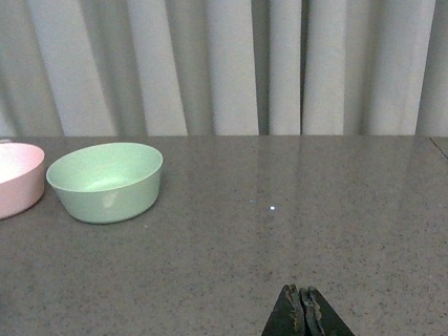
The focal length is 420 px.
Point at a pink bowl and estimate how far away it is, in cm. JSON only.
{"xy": [5, 190], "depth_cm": 41.5}
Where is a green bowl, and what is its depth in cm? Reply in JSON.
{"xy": [118, 170], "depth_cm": 49.5}
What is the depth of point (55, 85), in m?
0.604
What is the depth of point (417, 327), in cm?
30.3
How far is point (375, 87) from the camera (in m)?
0.606
